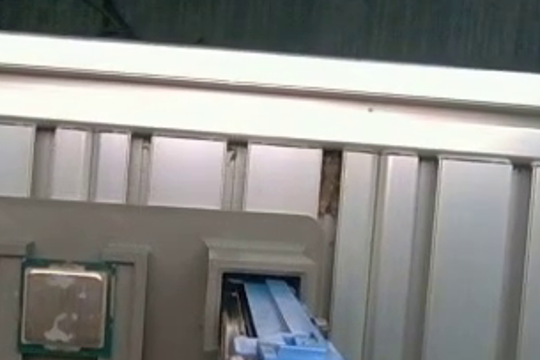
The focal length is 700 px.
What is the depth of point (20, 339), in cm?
27.2
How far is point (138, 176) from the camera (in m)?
0.291
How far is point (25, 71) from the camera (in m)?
0.290
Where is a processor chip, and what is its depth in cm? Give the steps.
Location: (64, 320)
Edge pixels: (64, 353), (67, 263)
Apparent span = √((67 − 64)² + (353 − 263)²) = 90 px
Physical span ≈ 3.5 cm
Depth = focal length × physical span / apparent span = 700 × 3.5 / 90 = 27.2 cm
